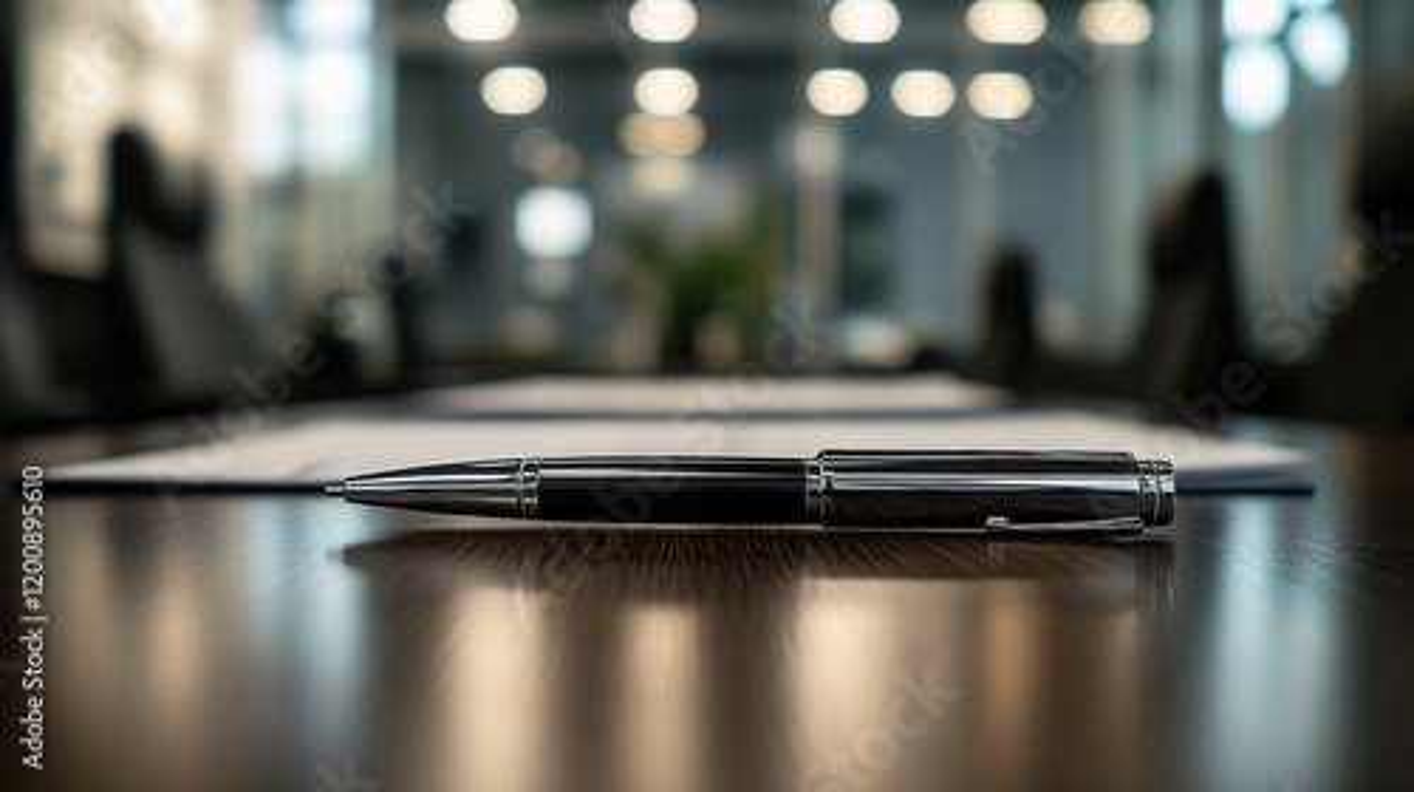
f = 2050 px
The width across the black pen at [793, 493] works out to 10 mm.
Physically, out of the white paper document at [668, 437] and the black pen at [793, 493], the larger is the white paper document.
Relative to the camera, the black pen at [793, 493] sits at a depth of 333 mm.
